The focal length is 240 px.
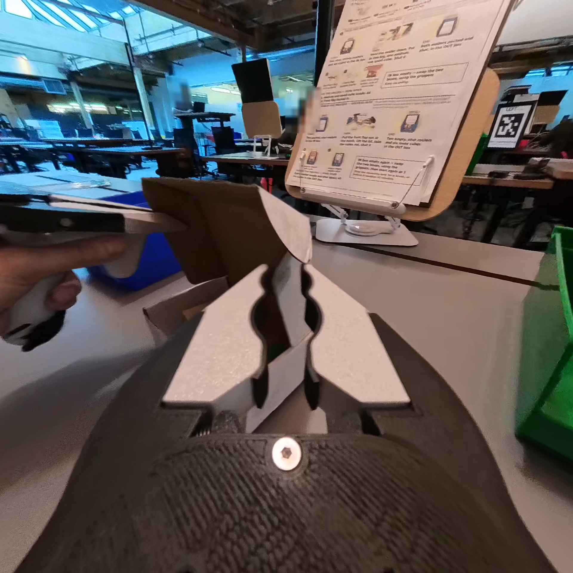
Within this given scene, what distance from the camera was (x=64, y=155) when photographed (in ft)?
13.566

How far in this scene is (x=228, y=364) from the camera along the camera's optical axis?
73 mm

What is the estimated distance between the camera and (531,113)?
5.608 ft

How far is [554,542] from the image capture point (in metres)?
0.143

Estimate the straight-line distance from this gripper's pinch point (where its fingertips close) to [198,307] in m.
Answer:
0.153

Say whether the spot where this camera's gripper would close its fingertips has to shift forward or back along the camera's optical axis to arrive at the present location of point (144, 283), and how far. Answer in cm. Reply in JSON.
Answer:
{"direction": "forward", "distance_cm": 22.5}

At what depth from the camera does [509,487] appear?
0.543 ft

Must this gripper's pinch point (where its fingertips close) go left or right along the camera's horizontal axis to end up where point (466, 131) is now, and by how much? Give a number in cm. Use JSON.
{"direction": "right", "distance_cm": 27.6}

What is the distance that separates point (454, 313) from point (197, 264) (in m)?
0.335

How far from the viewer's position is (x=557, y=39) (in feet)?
14.534

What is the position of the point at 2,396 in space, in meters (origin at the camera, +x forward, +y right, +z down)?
(0.223, -0.263, 0.102)

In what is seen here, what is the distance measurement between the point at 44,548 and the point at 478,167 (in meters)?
2.236

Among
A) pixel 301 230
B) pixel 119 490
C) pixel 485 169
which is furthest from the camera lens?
pixel 485 169

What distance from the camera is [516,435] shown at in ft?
0.619

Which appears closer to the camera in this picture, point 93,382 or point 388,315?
point 93,382

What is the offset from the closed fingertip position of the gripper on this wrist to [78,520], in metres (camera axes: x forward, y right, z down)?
(-0.109, -0.038, 0.057)

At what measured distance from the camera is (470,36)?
371 mm

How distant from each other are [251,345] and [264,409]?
0.442 ft

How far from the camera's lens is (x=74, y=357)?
0.859 feet

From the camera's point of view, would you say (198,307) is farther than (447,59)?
No

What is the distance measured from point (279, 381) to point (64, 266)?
0.180 metres

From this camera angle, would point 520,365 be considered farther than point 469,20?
No

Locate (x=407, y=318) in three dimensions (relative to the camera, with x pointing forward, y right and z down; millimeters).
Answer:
(317, 160, 42)

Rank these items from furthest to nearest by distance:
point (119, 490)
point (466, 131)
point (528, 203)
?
point (528, 203) → point (466, 131) → point (119, 490)

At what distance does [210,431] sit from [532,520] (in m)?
0.226

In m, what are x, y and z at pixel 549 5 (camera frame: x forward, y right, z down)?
(4.264, 4.672, -4.979)

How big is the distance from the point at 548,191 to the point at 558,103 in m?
3.451
